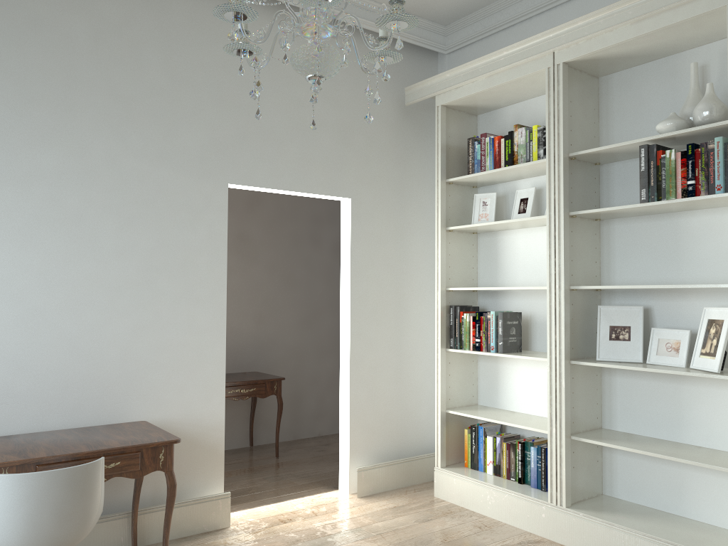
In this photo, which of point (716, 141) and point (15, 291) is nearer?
point (716, 141)

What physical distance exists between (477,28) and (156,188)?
2524 mm

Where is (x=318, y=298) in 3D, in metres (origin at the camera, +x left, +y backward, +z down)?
(0.44, -6.05, 0.24)

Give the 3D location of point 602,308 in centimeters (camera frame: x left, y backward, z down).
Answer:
(-132, -349, 19)

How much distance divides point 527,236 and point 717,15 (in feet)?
5.40

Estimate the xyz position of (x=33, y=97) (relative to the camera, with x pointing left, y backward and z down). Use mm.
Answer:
(1664, -3169, -881)

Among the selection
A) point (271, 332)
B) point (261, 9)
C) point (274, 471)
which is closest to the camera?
point (261, 9)

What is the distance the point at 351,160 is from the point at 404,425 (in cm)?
192

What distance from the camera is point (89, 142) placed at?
332 centimetres

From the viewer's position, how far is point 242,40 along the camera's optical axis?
6.51 ft

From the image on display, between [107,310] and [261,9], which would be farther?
[261,9]

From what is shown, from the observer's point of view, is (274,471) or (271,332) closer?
(274,471)

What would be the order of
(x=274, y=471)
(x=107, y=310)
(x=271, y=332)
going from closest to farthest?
(x=107, y=310)
(x=274, y=471)
(x=271, y=332)

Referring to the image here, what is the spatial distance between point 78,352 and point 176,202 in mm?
969

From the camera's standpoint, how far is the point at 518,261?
4173 mm

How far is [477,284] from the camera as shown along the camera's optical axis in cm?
446

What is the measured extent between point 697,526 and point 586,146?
209 cm

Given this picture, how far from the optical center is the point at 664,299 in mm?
3374

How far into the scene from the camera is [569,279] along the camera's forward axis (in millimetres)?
3506

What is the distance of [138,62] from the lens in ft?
11.4

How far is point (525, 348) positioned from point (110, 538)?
105 inches

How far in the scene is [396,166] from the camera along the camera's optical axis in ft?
15.0

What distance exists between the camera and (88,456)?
2700 mm
